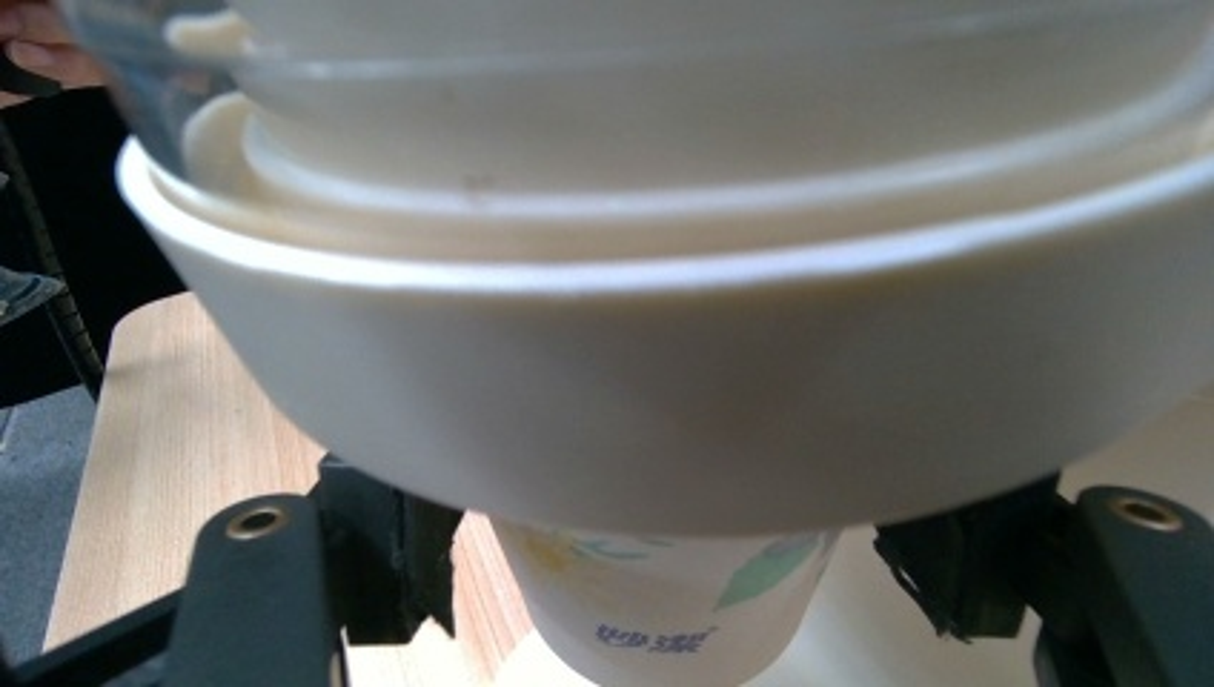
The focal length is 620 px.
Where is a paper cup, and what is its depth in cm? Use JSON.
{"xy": [659, 608], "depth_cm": 7.5}
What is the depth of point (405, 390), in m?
0.051
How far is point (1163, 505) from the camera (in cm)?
6.5
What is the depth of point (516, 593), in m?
0.218
